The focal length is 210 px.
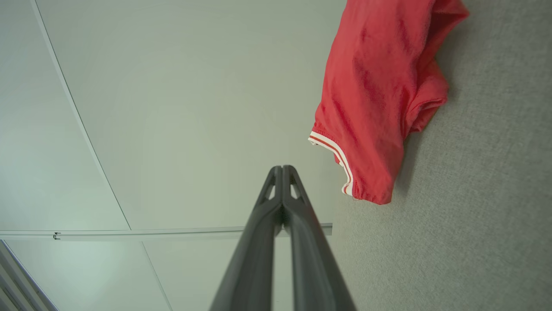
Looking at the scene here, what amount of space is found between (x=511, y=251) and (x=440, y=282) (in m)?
0.062

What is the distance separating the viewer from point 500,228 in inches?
4.28

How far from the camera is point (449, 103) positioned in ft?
0.425

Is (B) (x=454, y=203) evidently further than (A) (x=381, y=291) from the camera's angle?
No

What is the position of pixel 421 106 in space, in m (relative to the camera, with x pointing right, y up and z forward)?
(0.102, 0.034, 0.148)

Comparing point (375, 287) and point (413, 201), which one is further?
point (375, 287)

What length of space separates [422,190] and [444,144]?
0.040 m

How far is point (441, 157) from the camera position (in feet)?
0.459

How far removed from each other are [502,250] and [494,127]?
0.218ft

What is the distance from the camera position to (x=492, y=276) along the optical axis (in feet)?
0.378

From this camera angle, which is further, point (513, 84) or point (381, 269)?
point (381, 269)

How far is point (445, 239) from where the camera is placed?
0.144m

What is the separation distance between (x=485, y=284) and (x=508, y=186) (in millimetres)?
63

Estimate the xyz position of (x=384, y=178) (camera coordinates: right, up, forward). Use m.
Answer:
(0.094, -0.020, 0.186)

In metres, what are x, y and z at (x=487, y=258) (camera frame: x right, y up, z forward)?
(0.122, -0.059, 0.117)

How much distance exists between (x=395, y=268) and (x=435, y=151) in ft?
0.402

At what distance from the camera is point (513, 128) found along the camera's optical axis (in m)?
0.098

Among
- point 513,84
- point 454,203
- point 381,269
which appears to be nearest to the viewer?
point 513,84

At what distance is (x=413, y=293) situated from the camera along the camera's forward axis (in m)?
0.179

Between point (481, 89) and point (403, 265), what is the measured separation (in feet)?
0.503

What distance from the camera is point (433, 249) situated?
154mm

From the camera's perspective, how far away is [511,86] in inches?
3.80

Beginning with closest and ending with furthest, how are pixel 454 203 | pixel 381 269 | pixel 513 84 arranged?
pixel 513 84, pixel 454 203, pixel 381 269
